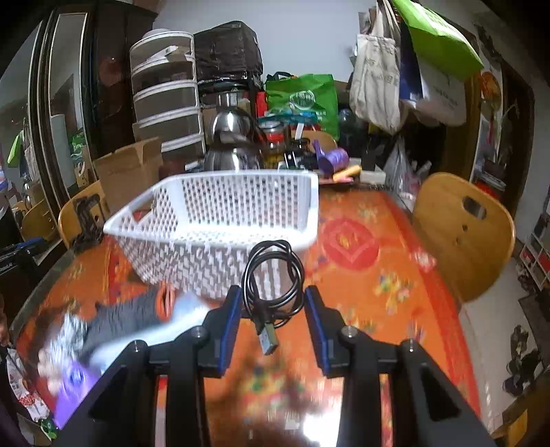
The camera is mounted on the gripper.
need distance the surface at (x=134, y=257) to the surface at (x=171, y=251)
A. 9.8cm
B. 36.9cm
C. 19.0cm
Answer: A
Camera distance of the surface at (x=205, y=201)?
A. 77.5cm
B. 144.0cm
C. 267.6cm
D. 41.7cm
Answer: D
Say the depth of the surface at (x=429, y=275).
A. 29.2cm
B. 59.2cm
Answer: A
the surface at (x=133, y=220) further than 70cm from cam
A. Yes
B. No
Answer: B
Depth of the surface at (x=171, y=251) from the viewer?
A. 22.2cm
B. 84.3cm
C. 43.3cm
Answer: A
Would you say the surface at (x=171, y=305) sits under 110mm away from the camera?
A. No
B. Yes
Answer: A
